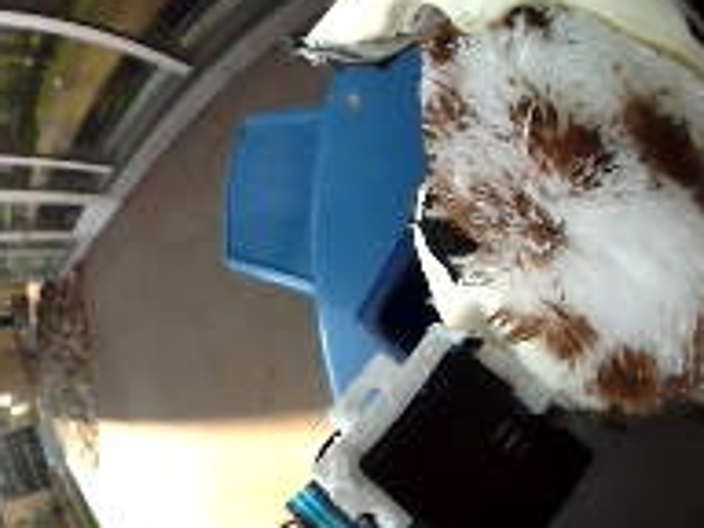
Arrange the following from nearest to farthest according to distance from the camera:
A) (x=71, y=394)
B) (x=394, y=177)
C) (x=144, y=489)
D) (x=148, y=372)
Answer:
(x=394, y=177)
(x=148, y=372)
(x=144, y=489)
(x=71, y=394)

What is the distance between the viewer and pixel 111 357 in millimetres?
2155

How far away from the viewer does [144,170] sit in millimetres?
1677

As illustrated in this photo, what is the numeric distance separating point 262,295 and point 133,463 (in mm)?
3205

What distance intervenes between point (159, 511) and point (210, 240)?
3391 millimetres

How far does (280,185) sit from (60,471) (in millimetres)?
8226

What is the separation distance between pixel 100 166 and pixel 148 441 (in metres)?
2.605

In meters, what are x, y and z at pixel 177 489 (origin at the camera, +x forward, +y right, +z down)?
(1.710, -1.484, 2.108)

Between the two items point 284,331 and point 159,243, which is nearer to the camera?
point 284,331

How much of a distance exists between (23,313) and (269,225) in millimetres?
6538

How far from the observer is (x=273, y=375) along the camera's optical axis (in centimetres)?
126.4

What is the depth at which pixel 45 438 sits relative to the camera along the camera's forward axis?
291.9 centimetres

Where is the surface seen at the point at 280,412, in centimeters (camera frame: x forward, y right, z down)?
(124.4, -32.9, 74.7)

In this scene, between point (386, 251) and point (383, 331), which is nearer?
point (383, 331)

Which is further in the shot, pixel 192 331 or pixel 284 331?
pixel 192 331

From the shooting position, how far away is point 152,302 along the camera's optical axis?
171.7 centimetres

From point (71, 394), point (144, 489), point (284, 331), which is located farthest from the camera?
point (71, 394)

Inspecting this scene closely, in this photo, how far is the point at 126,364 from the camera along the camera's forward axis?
1979 millimetres

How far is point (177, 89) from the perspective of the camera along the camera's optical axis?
4.003 feet

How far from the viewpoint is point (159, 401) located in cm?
173.4

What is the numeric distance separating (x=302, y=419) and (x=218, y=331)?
684 mm

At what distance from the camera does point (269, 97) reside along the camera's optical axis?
1.242m

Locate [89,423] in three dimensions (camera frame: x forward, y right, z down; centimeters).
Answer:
(268.6, -408.1, 258.0)
